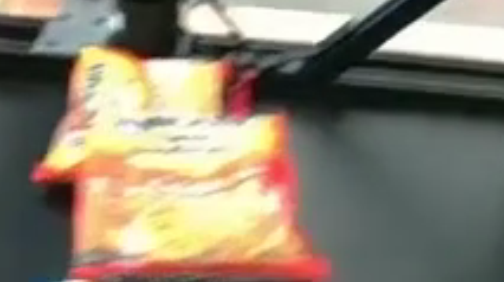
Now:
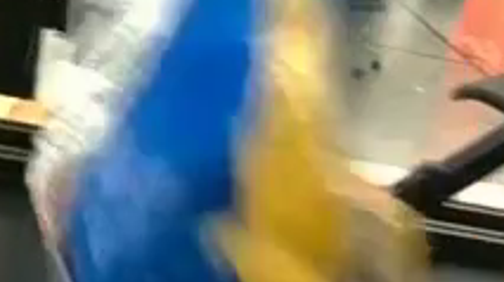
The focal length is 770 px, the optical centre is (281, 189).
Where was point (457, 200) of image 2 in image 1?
[385, 50]
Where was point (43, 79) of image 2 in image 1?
out of view
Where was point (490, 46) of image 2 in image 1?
out of view
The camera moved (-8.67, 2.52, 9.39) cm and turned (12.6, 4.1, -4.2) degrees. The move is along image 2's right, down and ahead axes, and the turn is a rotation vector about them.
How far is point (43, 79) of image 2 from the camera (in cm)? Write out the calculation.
Match in image 1: out of view, so can't triangulate
Depth ≈ 93.5 cm
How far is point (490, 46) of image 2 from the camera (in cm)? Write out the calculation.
Match in image 1: out of view, so can't triangulate
Depth ≈ 458.8 cm
